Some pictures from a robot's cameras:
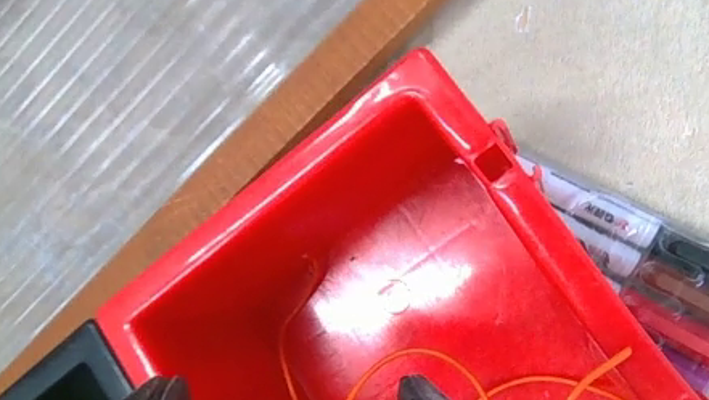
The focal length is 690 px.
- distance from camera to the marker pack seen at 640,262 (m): 0.233
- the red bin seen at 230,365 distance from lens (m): 0.219
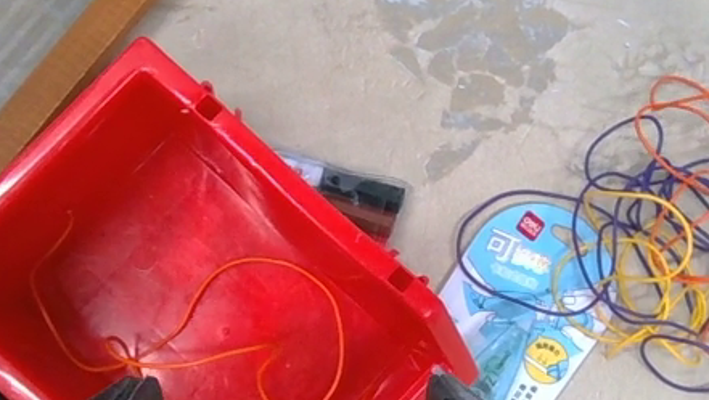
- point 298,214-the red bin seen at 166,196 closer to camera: point 298,214
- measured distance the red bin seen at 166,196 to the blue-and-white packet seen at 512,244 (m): 0.168
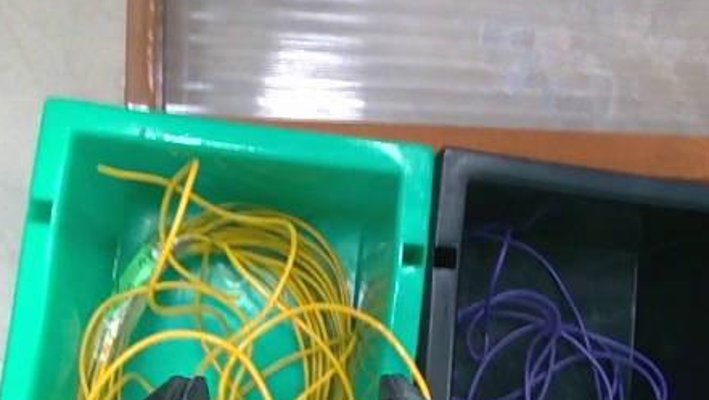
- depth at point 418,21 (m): 0.318
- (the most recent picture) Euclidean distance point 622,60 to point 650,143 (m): 0.052
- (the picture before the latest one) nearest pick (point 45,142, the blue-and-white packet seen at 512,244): point 45,142
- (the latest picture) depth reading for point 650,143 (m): 0.301
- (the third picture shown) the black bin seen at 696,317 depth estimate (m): 0.254
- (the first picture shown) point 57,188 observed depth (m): 0.309
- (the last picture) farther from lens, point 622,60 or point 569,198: point 622,60
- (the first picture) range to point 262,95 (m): 0.287
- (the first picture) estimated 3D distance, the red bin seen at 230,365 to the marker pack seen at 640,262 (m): 0.140
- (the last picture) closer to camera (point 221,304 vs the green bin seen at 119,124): green bin seen at 119,124
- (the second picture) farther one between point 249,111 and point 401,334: point 249,111
